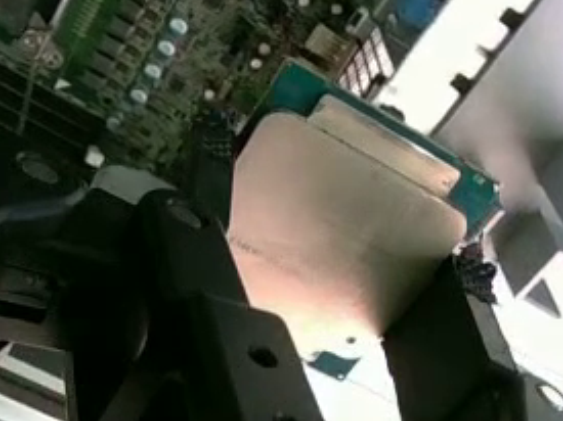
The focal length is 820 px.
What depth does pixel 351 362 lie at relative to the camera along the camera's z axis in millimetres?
158

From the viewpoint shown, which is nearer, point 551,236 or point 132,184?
point 132,184

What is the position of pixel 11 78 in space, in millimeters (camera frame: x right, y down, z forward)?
(-135, -65, 409)

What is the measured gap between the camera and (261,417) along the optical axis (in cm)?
7.6

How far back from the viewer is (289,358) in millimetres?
88

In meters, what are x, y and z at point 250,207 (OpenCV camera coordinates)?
(-0.005, 0.000, 0.143)

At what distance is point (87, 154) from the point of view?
0.41 meters

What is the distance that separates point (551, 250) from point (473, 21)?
0.727ft

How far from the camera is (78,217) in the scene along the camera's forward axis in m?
0.11

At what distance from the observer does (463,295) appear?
0.14 metres

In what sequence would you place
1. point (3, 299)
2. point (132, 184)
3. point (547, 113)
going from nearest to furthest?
point (3, 299) → point (132, 184) → point (547, 113)

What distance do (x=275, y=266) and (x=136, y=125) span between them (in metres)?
0.29

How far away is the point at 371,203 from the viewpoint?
14.6 centimetres

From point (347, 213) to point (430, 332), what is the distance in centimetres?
2.6

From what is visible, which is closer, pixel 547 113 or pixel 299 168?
pixel 299 168

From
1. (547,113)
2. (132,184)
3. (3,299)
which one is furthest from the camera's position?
(547,113)

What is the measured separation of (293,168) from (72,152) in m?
0.30

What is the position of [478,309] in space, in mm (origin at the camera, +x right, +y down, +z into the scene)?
(33, 17, 136)

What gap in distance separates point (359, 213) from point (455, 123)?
1.005ft

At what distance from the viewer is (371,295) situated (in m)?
0.15

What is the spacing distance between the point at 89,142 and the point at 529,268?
0.801 feet

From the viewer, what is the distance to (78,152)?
1.389 ft

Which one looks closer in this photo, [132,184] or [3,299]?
[3,299]
